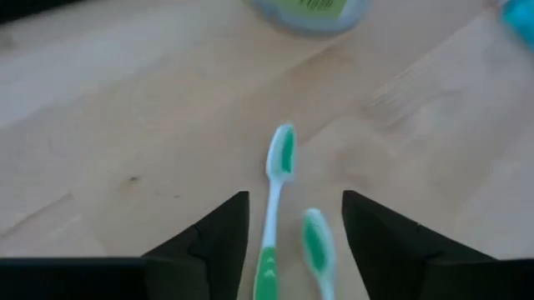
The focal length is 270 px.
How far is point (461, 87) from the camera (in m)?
0.21
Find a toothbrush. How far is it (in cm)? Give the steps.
Pixel: (318, 240)
Edges: (304, 256), (334, 252)
Size in pixels = sqrt((334 - 304)^2 + (256 - 252)^2) = 30 px
True size: about 1.7 cm
Distance from the camera = focal length * true size / size in pixels = 270 * 1.7 / 30 = 15.3 cm
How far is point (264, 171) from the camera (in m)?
0.15
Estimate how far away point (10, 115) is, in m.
0.14
